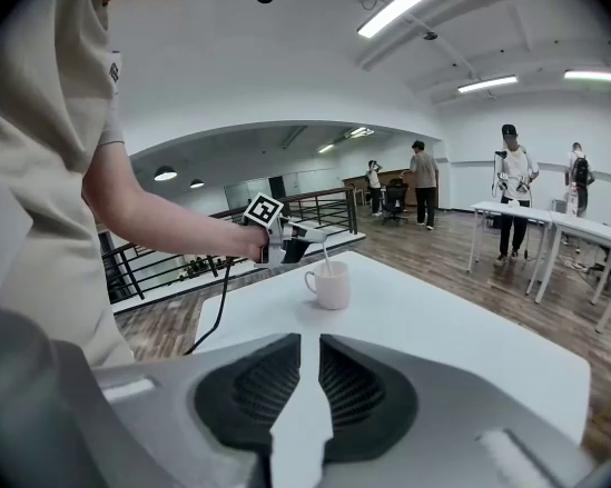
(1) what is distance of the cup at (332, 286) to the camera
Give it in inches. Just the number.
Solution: 14.0
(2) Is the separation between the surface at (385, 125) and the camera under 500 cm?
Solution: yep
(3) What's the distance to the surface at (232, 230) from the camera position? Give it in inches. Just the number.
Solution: 12.7
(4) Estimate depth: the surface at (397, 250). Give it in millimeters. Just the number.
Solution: 2352
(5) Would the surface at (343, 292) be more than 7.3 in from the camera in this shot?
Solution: yep
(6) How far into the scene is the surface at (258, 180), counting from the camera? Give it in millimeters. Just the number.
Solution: 5976
